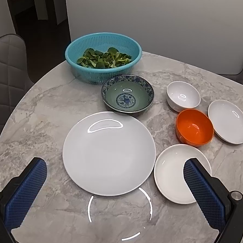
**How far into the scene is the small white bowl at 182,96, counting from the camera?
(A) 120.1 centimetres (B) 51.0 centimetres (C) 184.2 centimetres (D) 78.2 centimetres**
(B)

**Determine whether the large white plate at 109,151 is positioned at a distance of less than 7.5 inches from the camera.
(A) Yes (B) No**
(B)

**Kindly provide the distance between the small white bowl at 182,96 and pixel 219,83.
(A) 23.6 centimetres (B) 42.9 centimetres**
(A)

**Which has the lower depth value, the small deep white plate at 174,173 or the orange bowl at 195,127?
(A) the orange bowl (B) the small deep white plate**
(B)

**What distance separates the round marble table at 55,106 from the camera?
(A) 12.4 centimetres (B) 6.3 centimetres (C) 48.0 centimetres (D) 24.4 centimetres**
(C)

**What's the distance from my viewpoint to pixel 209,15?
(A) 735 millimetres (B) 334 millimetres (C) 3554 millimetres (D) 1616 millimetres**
(A)

